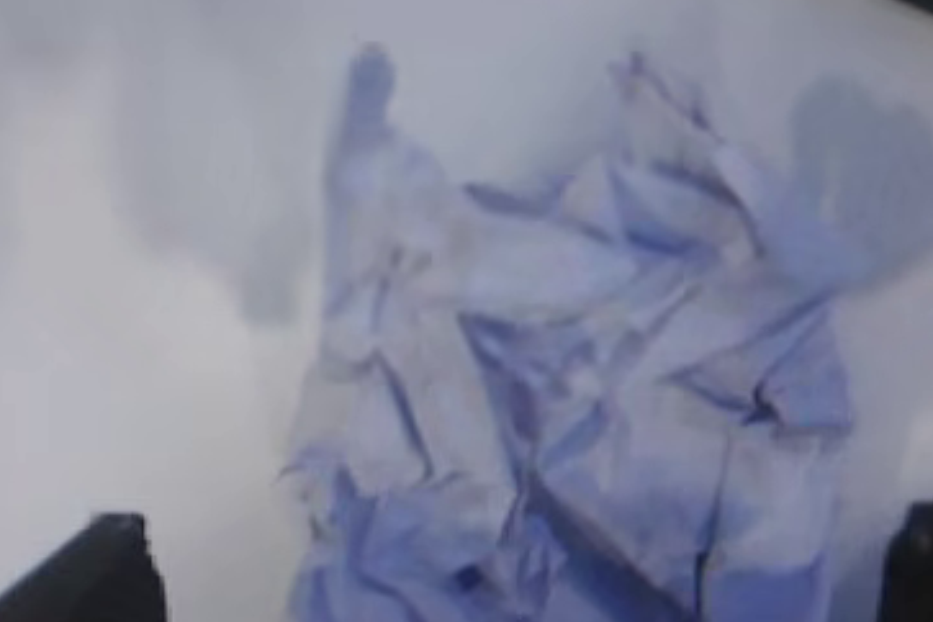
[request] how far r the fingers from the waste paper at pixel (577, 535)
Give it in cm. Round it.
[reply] 1 centimeter
